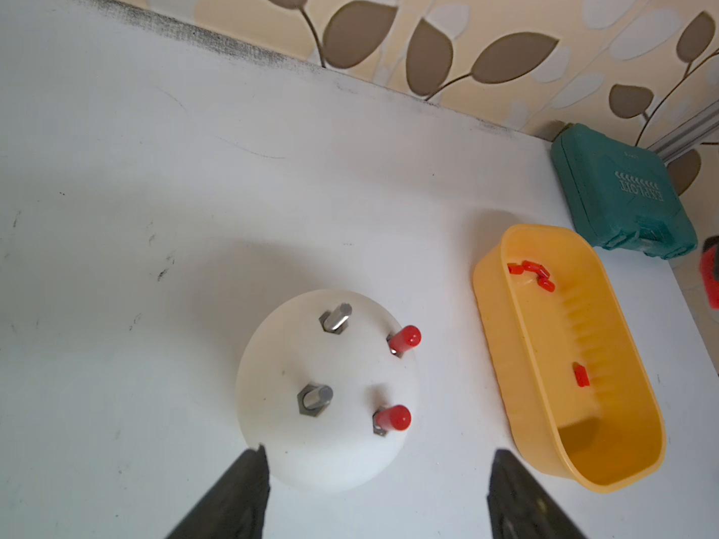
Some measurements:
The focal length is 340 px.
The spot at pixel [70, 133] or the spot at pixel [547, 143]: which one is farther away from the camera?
The spot at pixel [547, 143]
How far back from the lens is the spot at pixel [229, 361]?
Roughly 26.7 centimeters
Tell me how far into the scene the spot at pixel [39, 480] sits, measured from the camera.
Roughly 20.7 centimeters
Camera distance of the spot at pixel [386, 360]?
Roughly 18.7 centimeters
